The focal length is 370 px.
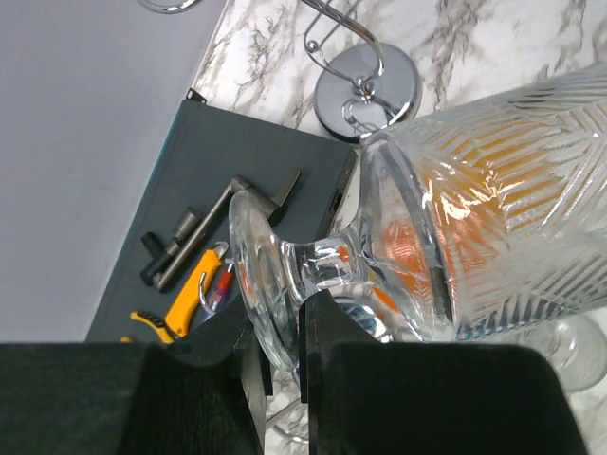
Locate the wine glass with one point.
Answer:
(474, 209)

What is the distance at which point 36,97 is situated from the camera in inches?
17.57

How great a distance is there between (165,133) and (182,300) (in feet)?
0.988

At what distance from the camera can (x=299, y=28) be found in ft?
1.877

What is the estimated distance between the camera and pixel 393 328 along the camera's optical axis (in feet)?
1.474

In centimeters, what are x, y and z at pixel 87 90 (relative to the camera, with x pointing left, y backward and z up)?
(29.5, -49.5, 19.1)

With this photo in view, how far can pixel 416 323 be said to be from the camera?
0.097 metres

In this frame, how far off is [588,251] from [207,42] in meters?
0.679

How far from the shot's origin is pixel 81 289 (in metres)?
0.590

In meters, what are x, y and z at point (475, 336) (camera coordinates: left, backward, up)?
(-0.041, -0.089, -0.025)

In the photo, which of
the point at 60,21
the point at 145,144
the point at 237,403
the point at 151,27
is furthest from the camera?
the point at 145,144

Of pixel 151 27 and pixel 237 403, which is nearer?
pixel 237 403

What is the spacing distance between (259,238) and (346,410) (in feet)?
0.228

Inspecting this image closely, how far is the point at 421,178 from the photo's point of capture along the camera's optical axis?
8.6 cm

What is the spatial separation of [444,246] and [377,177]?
0.030 metres

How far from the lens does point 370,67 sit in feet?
1.633

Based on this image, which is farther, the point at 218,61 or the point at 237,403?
the point at 218,61

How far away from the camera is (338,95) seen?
1.677ft
